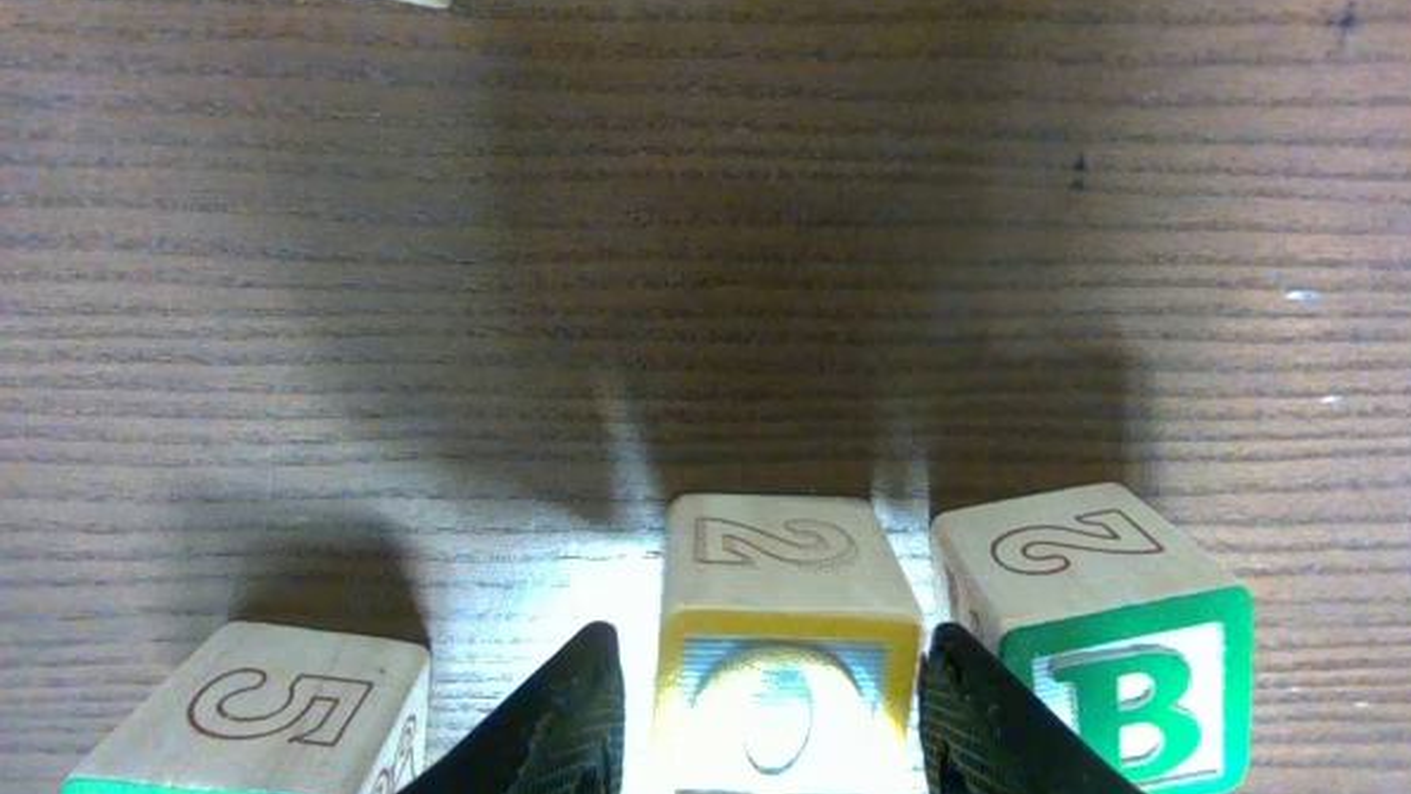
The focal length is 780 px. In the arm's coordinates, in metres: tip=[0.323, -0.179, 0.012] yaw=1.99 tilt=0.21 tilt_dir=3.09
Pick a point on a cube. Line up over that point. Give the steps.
Cube: at (1101, 605)
Going straight down, the gripper lands at: (758, 669)
Gap right in the image ≈ 0.038 m
Gap up in the image ≈ 0.012 m
Image right, in the arm's axes = (cos(yaw), sin(yaw)) = (cos(1.99), sin(1.99)) = (-0.407, 0.913)
Image up, in the arm's axes = (-sin(yaw), cos(yaw)) = (-0.913, -0.407)
Move = gap right * image right + gap up * image up = 0.038 * (-0.407, 0.913) + 0.012 * (-0.913, -0.407) = (-0.026, 0.030) m
New position = tip + move = (0.323, -0.179) + (-0.026, 0.030) = (0.297, -0.149) m
Distance to move = sqrt((-0.026)^2 + 0.030^2) = 0.040 m
Lined up before the move (within 0.02 m)? 0.040 >= 0.02, so no
